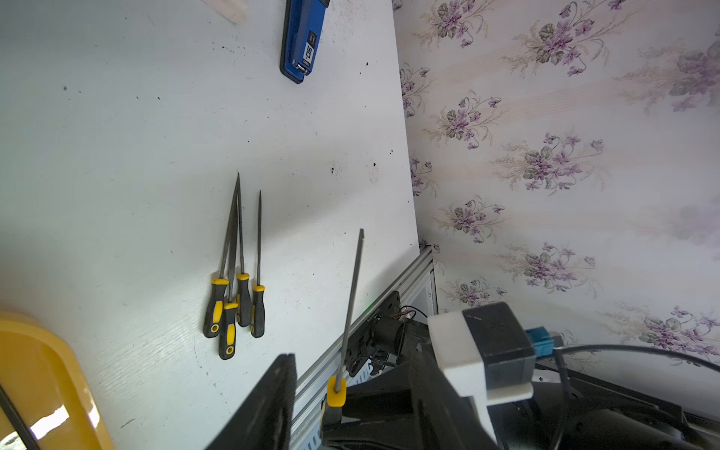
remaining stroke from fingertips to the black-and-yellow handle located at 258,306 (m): 0.182
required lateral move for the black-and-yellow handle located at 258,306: left
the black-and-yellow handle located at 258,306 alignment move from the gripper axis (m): left by 0.124 / down by 0.151
